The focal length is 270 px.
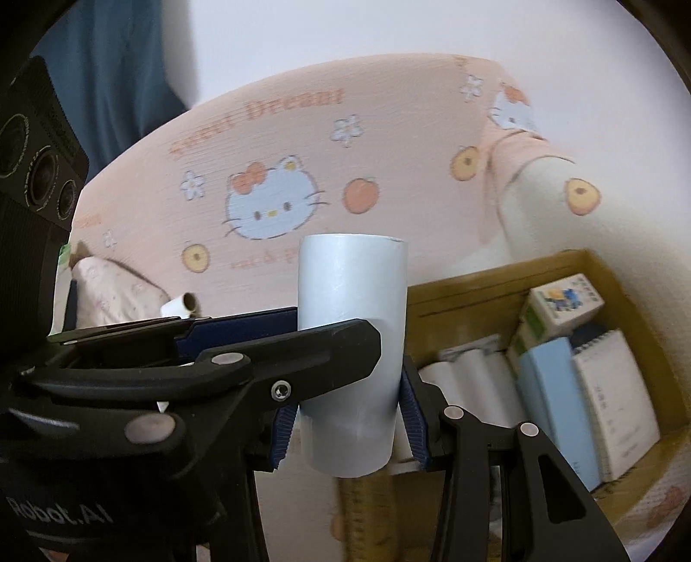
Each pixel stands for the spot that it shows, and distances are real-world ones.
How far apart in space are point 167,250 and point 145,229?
0.238 ft

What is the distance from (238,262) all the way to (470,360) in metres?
0.434

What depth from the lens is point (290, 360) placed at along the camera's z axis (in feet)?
0.234

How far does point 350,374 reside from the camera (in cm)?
8.3

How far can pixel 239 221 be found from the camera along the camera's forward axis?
479 millimetres

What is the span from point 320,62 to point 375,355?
53.9 cm

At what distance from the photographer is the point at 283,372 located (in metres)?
0.067

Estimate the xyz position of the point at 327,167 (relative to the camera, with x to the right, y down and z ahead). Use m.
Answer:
(-0.032, -0.231, 0.468)

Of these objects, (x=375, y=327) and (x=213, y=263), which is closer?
(x=375, y=327)

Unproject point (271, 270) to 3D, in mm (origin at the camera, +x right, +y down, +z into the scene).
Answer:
(-141, -36, 501)

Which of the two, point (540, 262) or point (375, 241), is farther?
point (540, 262)

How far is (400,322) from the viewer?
0.330 ft

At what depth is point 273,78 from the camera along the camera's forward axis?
1.205 ft

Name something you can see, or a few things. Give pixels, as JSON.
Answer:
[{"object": "box", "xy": [488, 285]}, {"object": "notebook", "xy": [613, 402]}]

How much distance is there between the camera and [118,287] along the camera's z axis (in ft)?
1.428

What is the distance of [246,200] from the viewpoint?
47.0 centimetres

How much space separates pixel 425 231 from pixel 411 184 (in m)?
0.091

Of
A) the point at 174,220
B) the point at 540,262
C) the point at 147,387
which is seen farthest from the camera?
the point at 174,220
